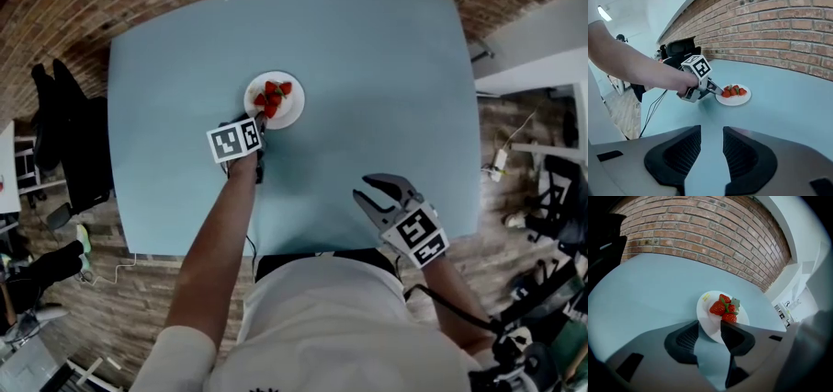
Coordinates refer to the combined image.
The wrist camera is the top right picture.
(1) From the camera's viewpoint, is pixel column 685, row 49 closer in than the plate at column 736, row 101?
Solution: no
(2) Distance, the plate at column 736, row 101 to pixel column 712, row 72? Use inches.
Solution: ~15 in
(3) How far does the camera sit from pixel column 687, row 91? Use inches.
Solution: ~12 in
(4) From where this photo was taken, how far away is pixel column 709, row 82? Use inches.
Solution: ~13 in
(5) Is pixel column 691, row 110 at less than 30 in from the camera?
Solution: yes
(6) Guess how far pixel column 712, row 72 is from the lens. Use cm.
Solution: ~67 cm
